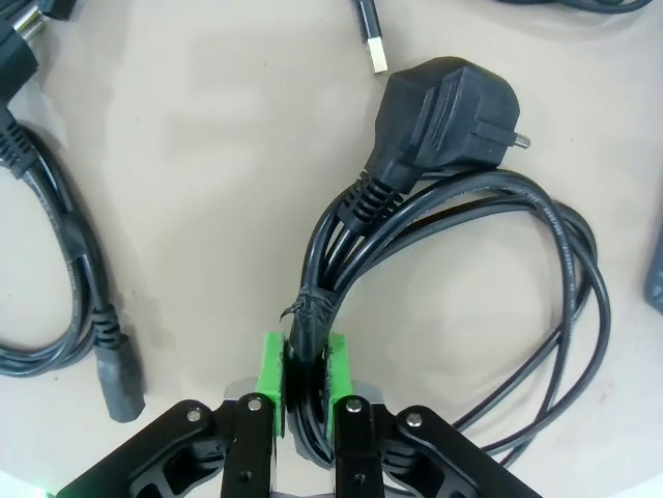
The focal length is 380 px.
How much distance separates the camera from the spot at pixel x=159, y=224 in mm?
142 mm
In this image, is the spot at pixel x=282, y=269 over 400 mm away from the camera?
No
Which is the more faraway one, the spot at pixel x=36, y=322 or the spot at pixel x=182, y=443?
The spot at pixel x=36, y=322
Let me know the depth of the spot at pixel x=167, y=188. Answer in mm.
136 mm
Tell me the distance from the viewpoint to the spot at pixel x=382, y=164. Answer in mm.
105 mm
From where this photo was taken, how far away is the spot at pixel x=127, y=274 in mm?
149 mm
